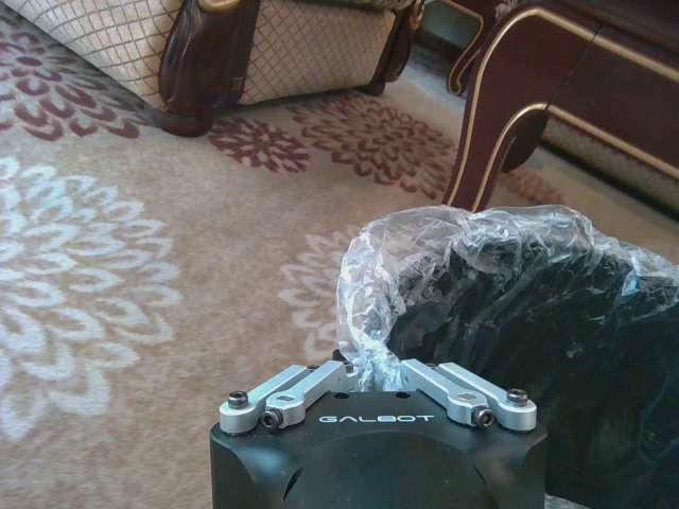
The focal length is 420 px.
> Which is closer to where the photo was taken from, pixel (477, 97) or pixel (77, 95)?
pixel (477, 97)
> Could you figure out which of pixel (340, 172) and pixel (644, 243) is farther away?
pixel (644, 243)
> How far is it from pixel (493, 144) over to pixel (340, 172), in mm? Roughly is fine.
366
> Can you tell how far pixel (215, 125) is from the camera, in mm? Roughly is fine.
877
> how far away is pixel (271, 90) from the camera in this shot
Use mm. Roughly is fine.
944
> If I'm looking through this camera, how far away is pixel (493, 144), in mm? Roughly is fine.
637
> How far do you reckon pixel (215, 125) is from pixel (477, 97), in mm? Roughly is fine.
535
